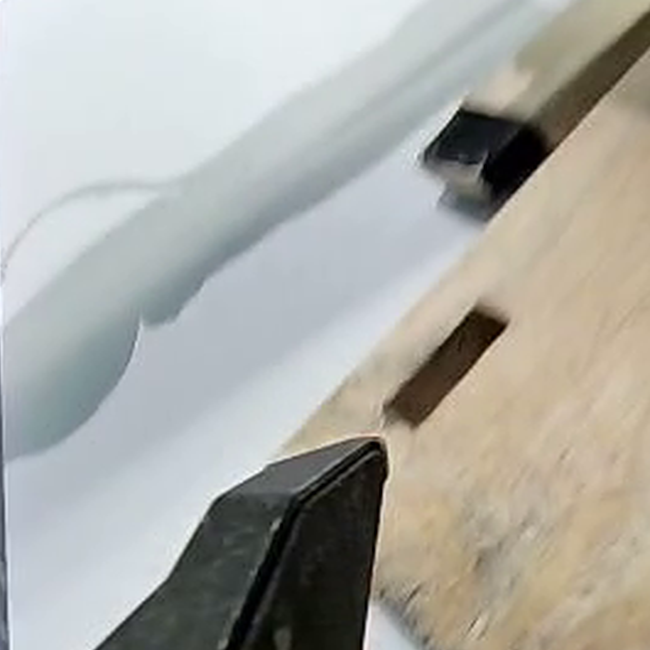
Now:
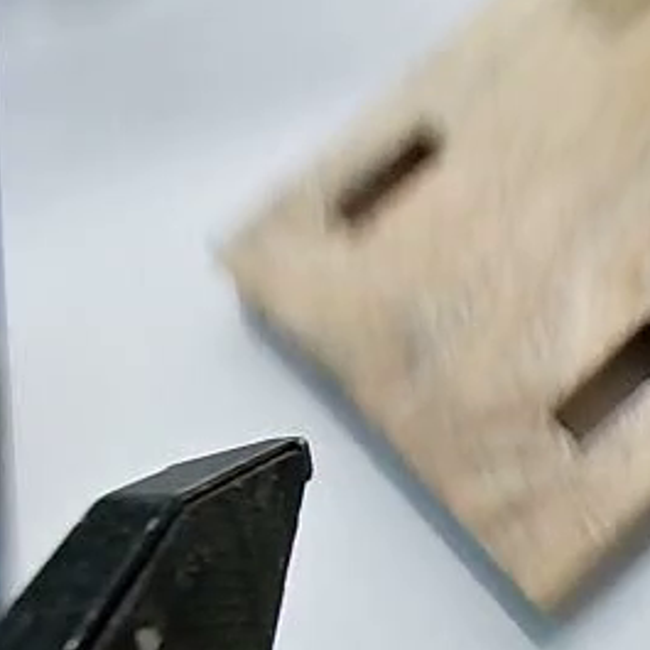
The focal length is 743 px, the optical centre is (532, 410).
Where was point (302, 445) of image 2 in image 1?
on the gripper
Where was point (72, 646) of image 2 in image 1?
on the gripper
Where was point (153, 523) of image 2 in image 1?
on the gripper
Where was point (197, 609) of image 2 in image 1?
on the gripper
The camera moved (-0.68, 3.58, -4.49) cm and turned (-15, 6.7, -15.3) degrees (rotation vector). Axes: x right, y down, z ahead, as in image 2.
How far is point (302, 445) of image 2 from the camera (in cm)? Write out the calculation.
Same point in image 1: it moves with the camera, so can't triangulate
Depth by eye ≈ 9.9 cm
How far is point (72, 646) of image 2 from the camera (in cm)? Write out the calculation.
Same point in image 1: it moves with the camera, so can't triangulate
Depth by eye ≈ 5.5 cm
